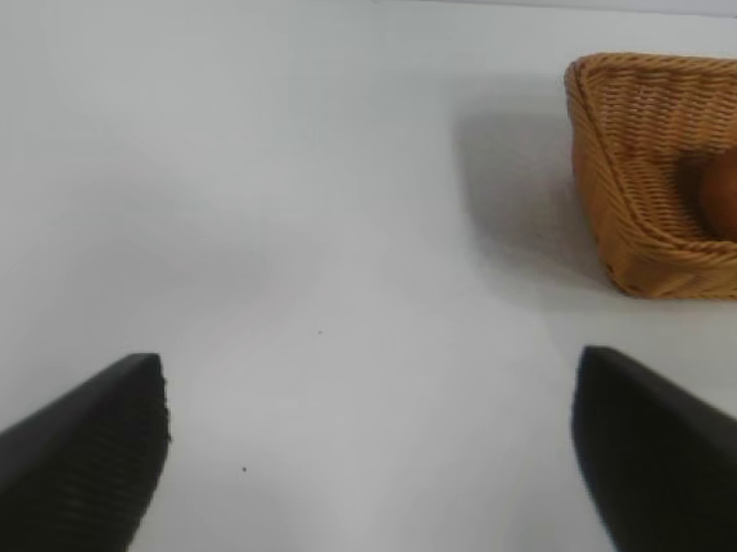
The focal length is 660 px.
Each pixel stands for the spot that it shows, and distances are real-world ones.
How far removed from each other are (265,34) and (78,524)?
593 millimetres

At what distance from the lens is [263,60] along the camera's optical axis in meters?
0.597

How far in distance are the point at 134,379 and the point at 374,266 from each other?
36.1 centimetres

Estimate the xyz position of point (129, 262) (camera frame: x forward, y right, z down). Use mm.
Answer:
(454, -162, -9)

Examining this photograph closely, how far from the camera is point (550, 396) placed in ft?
1.364

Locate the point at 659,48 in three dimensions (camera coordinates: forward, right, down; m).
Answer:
(0.656, 0.290, -0.228)

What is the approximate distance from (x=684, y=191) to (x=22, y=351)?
0.481m

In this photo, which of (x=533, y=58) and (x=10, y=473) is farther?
(x=533, y=58)

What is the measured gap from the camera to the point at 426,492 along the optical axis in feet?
1.228

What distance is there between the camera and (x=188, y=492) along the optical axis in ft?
1.203

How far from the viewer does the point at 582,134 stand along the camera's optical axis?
0.452m

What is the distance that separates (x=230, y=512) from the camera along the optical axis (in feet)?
1.186

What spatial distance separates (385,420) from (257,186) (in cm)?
20.9

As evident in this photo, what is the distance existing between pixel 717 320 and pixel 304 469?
11.79 inches

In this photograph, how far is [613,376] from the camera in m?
0.107

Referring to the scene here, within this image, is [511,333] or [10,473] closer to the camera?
[10,473]

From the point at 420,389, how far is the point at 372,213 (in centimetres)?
14.7

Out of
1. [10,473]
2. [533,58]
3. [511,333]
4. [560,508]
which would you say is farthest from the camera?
[533,58]

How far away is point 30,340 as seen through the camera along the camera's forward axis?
41.5cm

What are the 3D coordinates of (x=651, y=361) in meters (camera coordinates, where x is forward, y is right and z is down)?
(0.437, 0.186, 0.056)

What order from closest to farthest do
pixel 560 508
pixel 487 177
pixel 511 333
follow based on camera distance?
pixel 560 508
pixel 511 333
pixel 487 177

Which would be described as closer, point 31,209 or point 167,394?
point 167,394

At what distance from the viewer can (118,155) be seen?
0.513 meters
